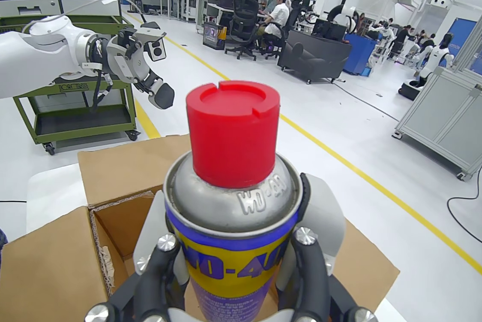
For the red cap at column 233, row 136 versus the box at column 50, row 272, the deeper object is the box.
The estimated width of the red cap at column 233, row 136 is 30mm.
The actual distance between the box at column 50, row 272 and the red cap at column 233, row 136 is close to 284mm.
